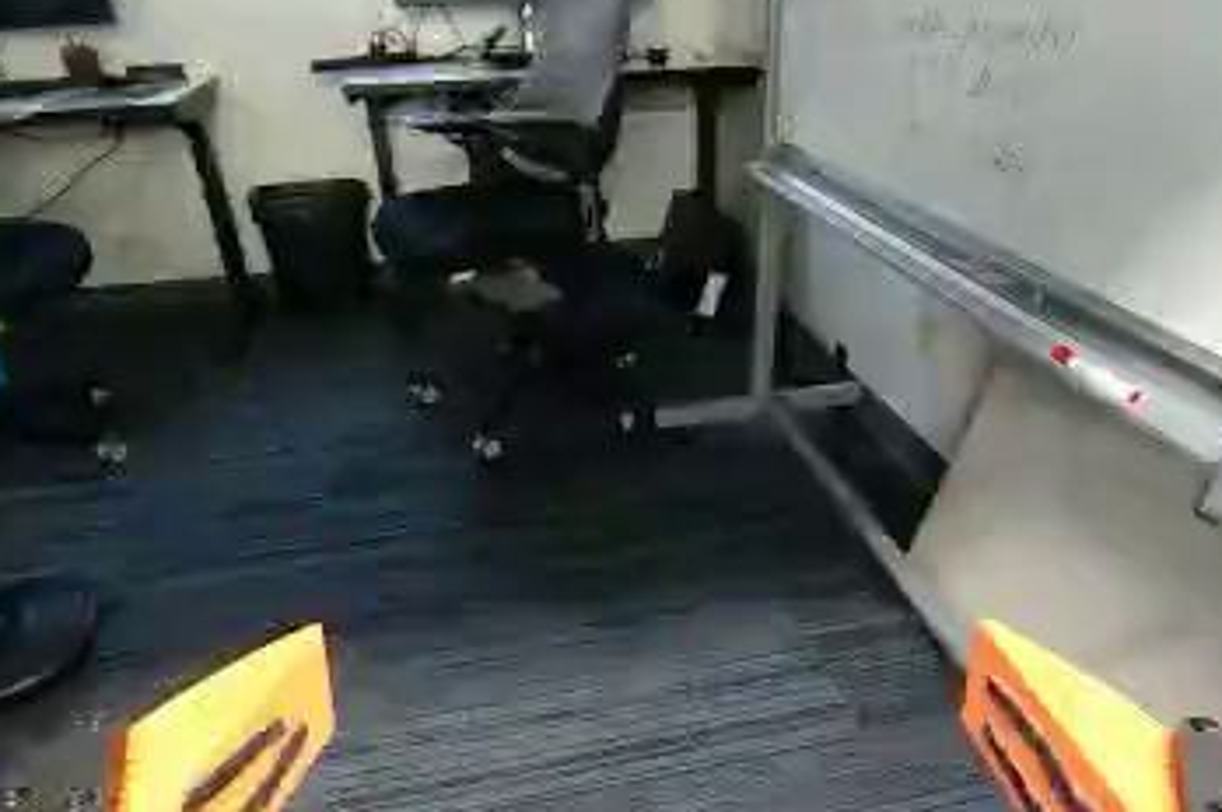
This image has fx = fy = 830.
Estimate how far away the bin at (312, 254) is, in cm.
269.4
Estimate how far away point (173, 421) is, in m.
2.205
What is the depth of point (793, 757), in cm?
125.5
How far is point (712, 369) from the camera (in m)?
2.428
